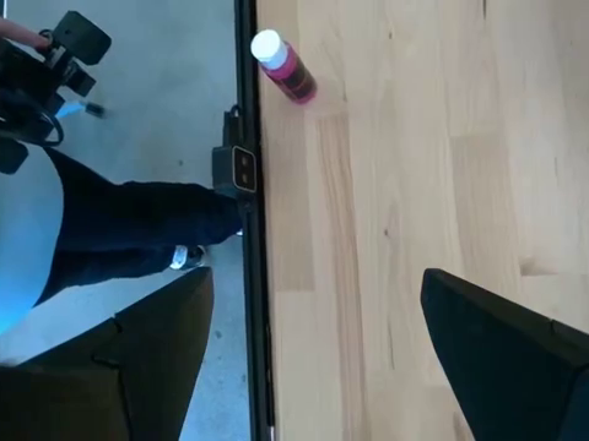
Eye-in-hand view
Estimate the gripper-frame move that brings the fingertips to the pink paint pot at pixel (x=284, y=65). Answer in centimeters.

left by 1.1 centimeters, up by 5.8 centimeters, forward by 28.4 centimeters

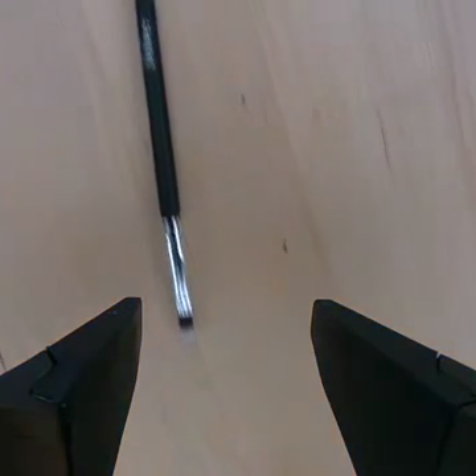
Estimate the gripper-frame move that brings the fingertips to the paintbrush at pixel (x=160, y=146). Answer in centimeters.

left by 1.8 centimeters, up by 3.8 centimeters, forward by 3.5 centimeters

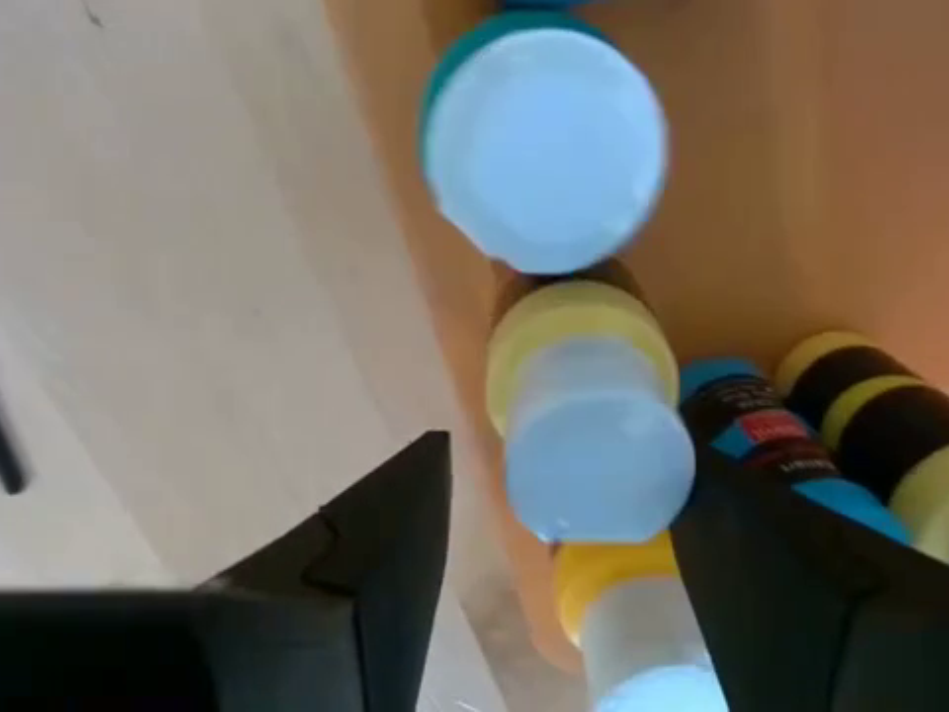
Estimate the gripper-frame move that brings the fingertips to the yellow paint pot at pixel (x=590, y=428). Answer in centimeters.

right by 0.1 centimeters, up by 1.6 centimeters, back by 1.9 centimeters

